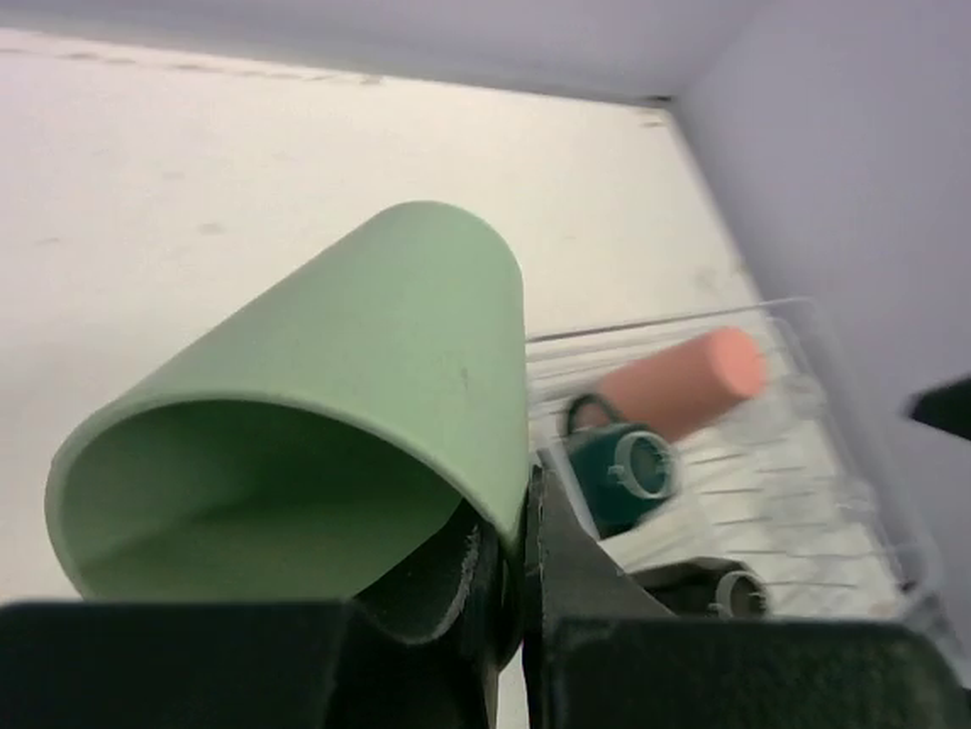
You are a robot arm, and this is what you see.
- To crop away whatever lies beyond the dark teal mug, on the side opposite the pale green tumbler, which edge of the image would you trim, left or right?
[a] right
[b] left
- [a]
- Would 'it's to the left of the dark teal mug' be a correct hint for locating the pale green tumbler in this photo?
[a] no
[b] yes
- [b]
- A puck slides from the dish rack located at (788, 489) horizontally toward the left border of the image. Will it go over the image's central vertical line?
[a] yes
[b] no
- [a]
